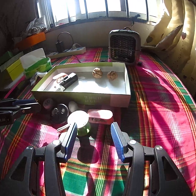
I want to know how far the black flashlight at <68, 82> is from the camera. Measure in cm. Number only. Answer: 24
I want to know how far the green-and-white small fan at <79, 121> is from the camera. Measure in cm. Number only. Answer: 14
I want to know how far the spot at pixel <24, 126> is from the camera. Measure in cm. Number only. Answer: 17
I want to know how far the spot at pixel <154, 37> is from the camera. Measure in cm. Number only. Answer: 39
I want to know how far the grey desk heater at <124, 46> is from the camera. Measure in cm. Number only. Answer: 27
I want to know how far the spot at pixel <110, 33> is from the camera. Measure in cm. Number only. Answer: 28
